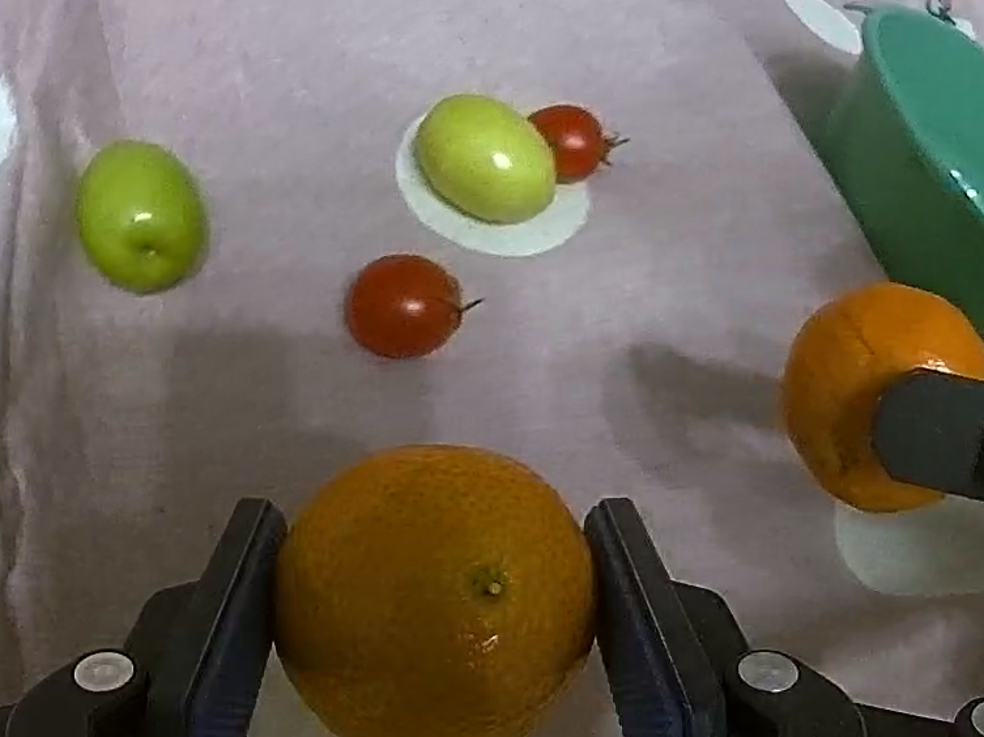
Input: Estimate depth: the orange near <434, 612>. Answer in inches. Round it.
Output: Around 4 inches.
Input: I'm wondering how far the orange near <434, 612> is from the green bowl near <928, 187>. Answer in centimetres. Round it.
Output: Around 24 centimetres.
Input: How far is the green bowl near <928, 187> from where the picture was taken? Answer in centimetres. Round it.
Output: Around 24 centimetres.
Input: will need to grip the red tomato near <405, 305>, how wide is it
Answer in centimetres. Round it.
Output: My estimate is 3 centimetres.
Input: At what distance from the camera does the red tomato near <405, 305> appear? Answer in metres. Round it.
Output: Depth: 0.21 metres.
